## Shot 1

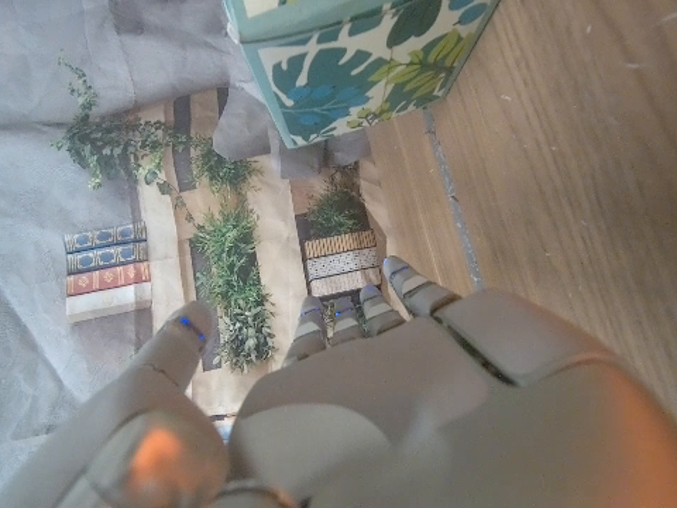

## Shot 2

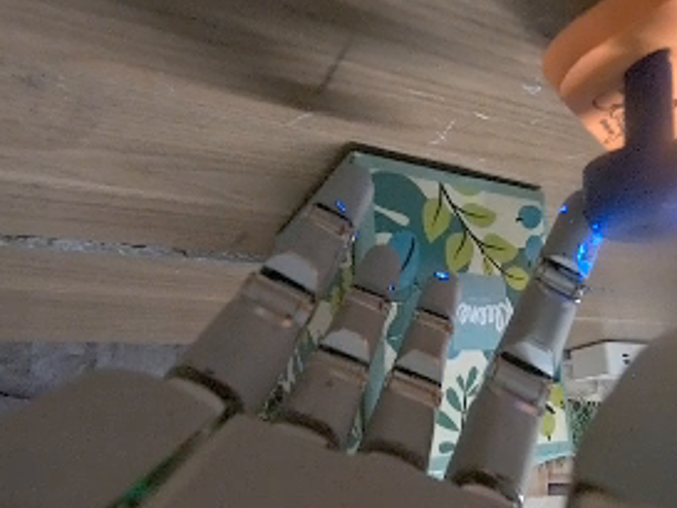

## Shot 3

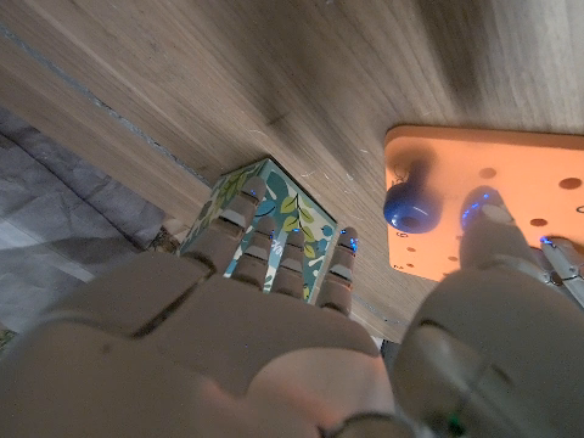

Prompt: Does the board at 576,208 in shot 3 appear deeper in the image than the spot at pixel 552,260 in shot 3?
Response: No.

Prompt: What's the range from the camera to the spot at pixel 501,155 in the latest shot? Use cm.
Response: About 14.1 centimeters.

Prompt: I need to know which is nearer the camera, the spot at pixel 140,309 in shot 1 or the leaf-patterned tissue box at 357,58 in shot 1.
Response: The leaf-patterned tissue box at 357,58 in shot 1.

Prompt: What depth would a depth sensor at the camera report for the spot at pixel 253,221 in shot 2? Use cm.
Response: About 31.7 centimeters.

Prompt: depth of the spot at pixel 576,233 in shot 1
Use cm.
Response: About 14.9 centimeters.

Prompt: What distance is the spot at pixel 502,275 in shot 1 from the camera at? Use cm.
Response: About 22.2 centimeters.

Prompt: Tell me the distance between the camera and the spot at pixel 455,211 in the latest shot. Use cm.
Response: About 18.9 centimeters.

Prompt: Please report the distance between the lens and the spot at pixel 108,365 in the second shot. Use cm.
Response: About 57.0 centimeters.

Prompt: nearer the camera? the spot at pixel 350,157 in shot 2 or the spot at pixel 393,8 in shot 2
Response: The spot at pixel 393,8 in shot 2.

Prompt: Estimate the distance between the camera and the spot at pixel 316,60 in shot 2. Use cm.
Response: About 19.6 centimeters.

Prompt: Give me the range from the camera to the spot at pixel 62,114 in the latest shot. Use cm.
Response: About 38.0 centimeters.

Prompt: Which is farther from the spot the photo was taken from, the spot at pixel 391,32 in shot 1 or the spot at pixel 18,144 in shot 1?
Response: The spot at pixel 18,144 in shot 1.

